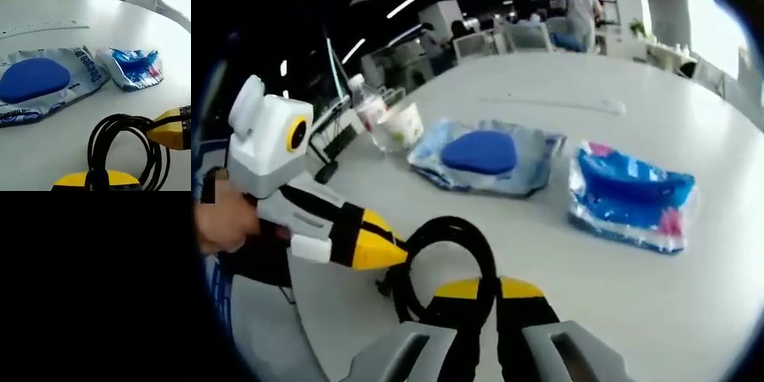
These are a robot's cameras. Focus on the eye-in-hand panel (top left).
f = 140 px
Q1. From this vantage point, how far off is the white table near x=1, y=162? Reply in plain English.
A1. 113 millimeters, roughly.

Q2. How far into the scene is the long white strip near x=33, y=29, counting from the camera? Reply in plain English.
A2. About 294 millimeters from the camera.

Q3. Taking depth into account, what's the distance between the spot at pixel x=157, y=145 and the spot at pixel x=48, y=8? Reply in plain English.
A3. Close to 540 millimeters.

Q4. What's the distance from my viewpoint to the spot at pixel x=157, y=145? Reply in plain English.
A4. Approximately 154 millimeters.

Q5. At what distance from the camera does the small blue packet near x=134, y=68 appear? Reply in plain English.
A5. Somewhere near 262 millimeters.

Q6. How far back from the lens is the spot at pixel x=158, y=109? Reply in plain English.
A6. Maybe 232 millimeters.

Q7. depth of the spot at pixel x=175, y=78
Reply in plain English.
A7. It's 328 millimeters away.

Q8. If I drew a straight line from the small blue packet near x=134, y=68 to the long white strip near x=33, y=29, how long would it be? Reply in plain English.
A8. It's about 259 millimeters.

